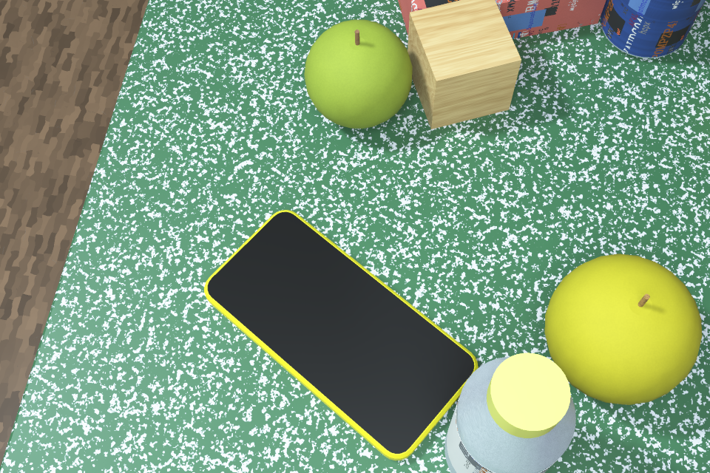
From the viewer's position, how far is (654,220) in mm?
475

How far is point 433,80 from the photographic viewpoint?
1.526ft

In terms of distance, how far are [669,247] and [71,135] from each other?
44.62 inches

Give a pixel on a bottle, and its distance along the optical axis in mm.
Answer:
(511, 417), 318 mm

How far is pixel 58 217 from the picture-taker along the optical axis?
52.28 inches

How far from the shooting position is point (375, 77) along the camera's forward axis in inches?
18.08

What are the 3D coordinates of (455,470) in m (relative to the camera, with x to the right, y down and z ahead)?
(0.048, 0.112, 0.406)

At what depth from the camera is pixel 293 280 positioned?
456mm

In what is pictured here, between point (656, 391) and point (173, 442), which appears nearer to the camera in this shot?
point (656, 391)

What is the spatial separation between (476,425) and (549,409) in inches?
1.38

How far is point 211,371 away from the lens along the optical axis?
17.51 inches

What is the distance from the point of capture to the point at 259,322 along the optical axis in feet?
1.466

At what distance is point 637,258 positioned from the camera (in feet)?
1.331

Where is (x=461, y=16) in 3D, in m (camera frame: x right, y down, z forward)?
(0.059, -0.123, 0.478)

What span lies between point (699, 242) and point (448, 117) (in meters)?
0.156

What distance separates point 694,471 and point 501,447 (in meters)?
0.139

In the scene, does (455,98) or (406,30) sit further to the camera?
(406,30)

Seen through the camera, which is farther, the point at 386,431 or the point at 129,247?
the point at 129,247
